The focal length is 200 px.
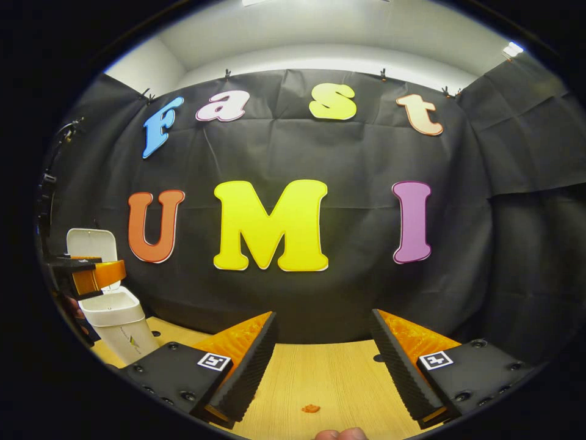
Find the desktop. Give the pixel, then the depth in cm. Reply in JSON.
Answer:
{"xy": [325, 373], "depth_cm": 42.2}

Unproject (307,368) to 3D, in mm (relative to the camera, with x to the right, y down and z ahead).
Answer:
(19, 531, 452)

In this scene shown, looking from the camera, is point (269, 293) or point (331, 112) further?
point (331, 112)

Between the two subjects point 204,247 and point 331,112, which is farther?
point 331,112

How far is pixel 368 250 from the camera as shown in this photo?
55.8 centimetres

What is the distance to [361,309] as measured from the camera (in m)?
0.566

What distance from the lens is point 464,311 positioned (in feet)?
1.715

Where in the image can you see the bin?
(118, 318)

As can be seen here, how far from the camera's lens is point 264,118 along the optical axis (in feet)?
2.183

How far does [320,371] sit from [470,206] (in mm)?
918

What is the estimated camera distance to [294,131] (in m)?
0.650

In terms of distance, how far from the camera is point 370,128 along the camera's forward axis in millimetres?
664

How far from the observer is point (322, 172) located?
1.997ft

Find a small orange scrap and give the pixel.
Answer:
(311,408)

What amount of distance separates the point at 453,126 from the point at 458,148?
182 mm

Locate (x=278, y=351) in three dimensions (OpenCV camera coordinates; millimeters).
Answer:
(-79, 526, 558)

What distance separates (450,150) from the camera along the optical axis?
24.44 inches

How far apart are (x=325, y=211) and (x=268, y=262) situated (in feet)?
0.792

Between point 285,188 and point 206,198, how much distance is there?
0.269 meters
